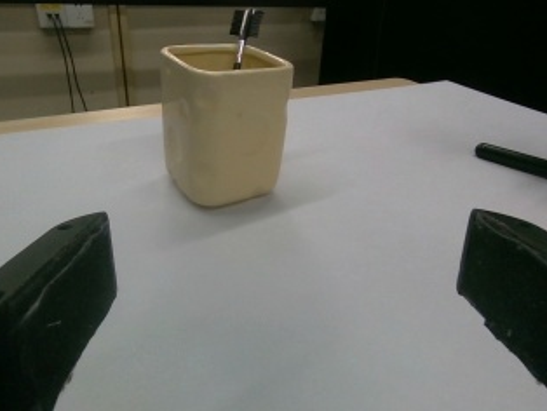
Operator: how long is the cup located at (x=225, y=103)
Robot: 135mm
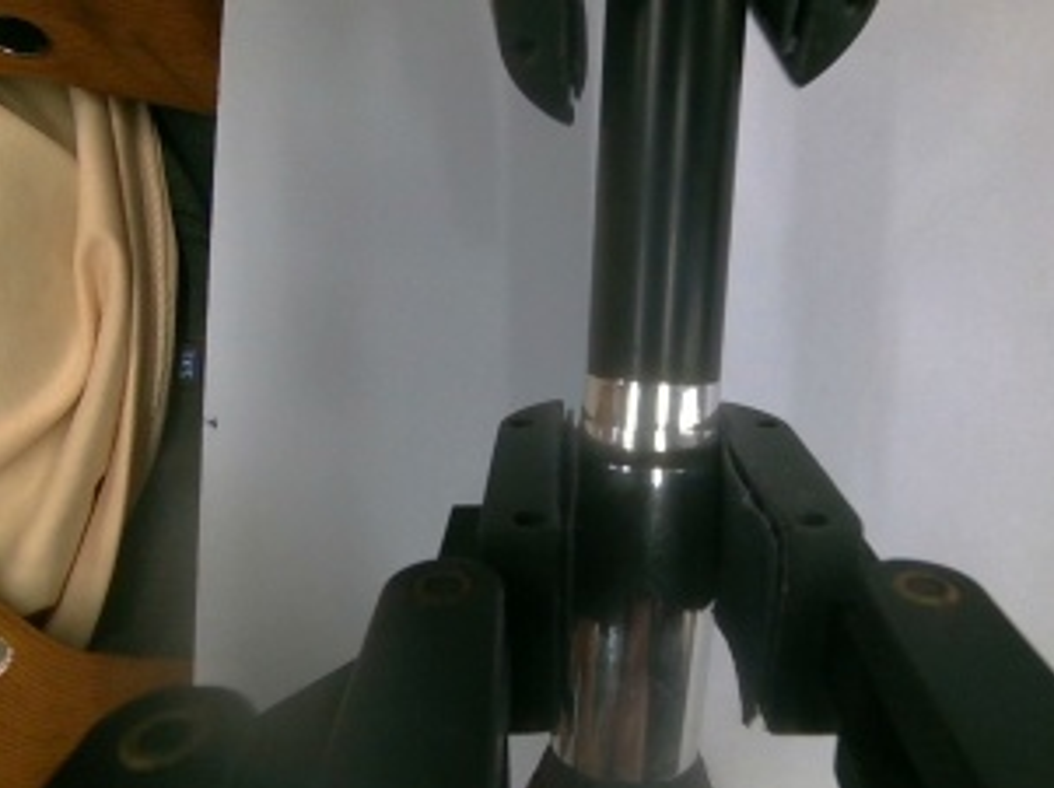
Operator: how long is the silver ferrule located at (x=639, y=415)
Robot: 13mm
